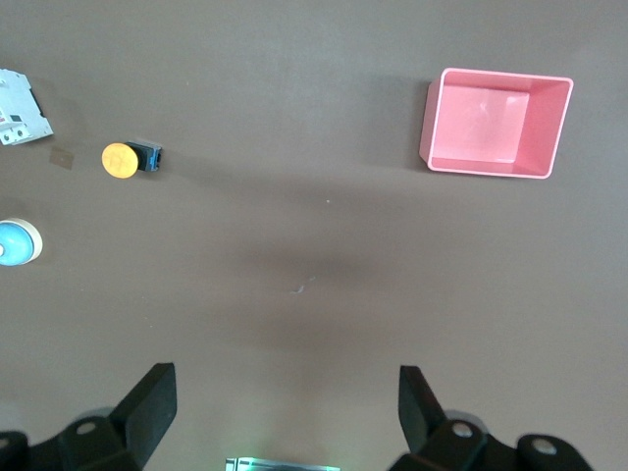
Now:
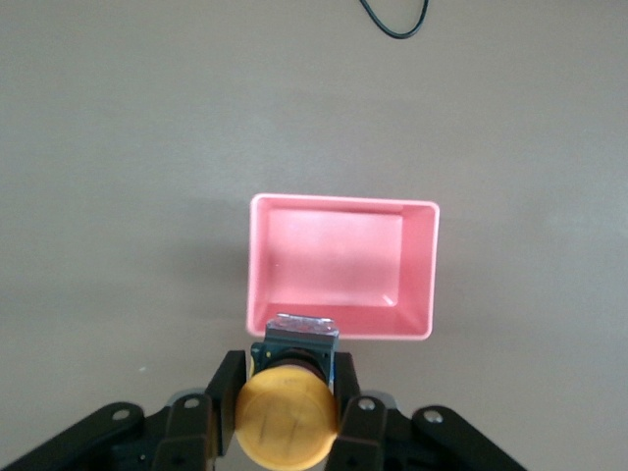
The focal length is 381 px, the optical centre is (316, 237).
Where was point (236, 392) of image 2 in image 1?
on the gripper
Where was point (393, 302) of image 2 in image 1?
[512, 159]
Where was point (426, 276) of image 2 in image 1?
[552, 134]
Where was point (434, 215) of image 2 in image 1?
[568, 88]
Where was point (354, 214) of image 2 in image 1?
[494, 90]
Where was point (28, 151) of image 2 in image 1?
[255, 32]
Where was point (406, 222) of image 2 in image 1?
[534, 97]
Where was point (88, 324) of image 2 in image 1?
[293, 167]
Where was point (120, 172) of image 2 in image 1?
[321, 50]
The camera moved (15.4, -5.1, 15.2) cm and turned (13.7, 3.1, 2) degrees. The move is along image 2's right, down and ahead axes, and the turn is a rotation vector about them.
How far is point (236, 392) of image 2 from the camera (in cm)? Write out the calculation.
Same point in image 1: it moves with the camera, so can't triangulate
Depth by eye ≈ 14.3 cm
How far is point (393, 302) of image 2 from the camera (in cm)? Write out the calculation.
Same point in image 1: (512, 159)
Lens distortion: small
Without the rotation = (512, 159) rotated by (-13.7, -3.1, -2) degrees = (482, 246)
Disparity in x = 482 − 393 = 89 px
Pixels from centre = 482 − 316 = 166 px
Depth = (focal length × move right − pixels from centre × move ahead) / disparity = (381 × 15.4 − 166 × 15.2) / 89 = (5867.4 − 2523.2) / 89 = 3344.2 / 89 = 37.6 cm
